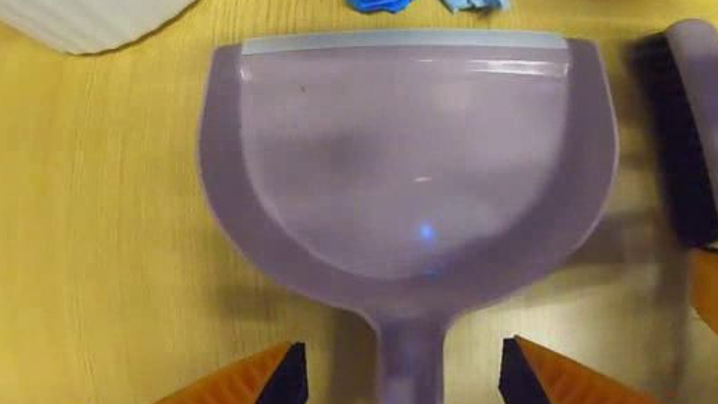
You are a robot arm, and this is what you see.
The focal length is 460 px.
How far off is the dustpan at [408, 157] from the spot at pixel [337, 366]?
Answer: 0.141 meters
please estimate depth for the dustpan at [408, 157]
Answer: 0.243 meters
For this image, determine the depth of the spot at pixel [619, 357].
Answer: 0.227 meters
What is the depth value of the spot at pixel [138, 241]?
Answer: 0.255 meters
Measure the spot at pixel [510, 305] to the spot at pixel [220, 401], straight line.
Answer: 0.182 meters
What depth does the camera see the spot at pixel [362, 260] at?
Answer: 0.238 meters
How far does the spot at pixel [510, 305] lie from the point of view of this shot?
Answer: 0.239 meters
